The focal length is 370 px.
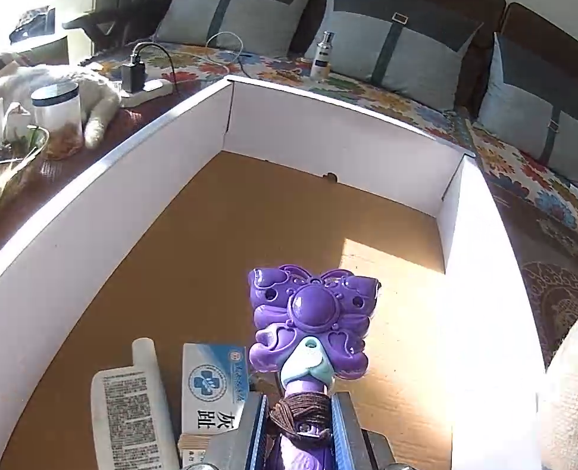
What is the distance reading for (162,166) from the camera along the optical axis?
0.319m

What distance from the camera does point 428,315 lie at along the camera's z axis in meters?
0.313

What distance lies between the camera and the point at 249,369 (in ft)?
0.692

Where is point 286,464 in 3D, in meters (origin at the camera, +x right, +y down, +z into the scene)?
(-0.001, 0.065, 0.089)

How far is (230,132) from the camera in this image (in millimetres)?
455

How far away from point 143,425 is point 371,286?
0.149 metres

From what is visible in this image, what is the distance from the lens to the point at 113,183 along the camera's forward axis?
0.247 meters

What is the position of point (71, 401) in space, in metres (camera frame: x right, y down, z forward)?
(-0.143, 0.100, 0.189)

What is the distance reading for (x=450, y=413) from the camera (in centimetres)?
23.6

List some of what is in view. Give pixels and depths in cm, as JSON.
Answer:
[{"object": "jar", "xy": [55, 106], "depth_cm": 48.6}, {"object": "white cat", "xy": [22, 88], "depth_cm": 58.5}, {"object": "purple butterfly toy wand", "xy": [309, 320], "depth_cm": 13.1}, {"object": "white-walled cardboard box", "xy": [76, 231], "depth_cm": 21.5}, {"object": "blue-and-white medicine packet", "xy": [213, 380], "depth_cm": 20.0}, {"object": "white tube", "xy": [130, 422], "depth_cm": 17.7}]

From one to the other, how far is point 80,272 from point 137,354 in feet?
0.246

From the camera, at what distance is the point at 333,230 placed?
37.7 centimetres

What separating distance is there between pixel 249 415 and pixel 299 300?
0.161 feet

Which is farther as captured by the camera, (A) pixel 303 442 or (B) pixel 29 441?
(B) pixel 29 441

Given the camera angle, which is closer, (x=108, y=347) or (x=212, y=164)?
(x=108, y=347)

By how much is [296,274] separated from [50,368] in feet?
0.624

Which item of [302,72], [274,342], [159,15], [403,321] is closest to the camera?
[274,342]

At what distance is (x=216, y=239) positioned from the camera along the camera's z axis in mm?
334
